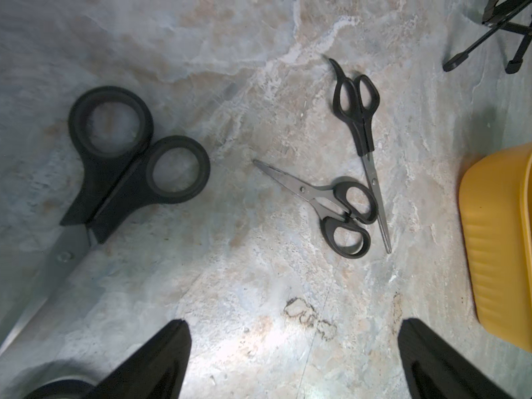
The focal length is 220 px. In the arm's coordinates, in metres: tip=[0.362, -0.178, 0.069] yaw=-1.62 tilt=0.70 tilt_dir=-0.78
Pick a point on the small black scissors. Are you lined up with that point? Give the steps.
Small black scissors: pixel (333, 220)
Spot straight below the gripper: (249, 287)
Error right in the image ≈ 0.065 m
Error up in the image ≈ 0.039 m
Image right, in the arm's axes = (cos(yaw), sin(yaw)) = (cos(-1.62), sin(-1.62)) = (-0.049, -0.999)
Image up, in the arm's axes = (-sin(yaw), cos(yaw)) = (0.999, -0.049)
Move = error right × image right + error up × image up = 0.065 × (-0.049, -0.999) + 0.039 × (0.999, -0.049) = (0.036, -0.067) m
Goal = tip + move = (0.362, -0.178) + (0.036, -0.067) = (0.398, -0.245) m
Length of the move = √(0.036² + (-0.067)²) = 0.076 m
Lined up (within 0.02 m)? 0.076 ≥ 0.02, so no
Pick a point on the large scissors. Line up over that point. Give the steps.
Large scissors: pixel (120, 187)
Spot straight below the gripper: (249, 287)
Error right in the image ≈ -0.068 m
Error up in the image ≈ 0.059 m
Image right, in the arm's axes = (cos(yaw), sin(yaw)) = (cos(-1.62), sin(-1.62)) = (-0.049, -0.999)
Image up, in the arm's axes = (-sin(yaw), cos(yaw)) = (0.999, -0.049)
Move = error right × image right + error up × image up = -0.068 × (-0.049, -0.999) + 0.059 × (0.999, -0.049) = (0.062, 0.065) m
Goal = tip + move = (0.362, -0.178) + (0.062, 0.065) = (0.424, -0.113) m
Length of the move = √(0.062² + 0.065²) = 0.090 m
Lined up before the move (within 0.02 m)? 0.090 ≥ 0.02, so no
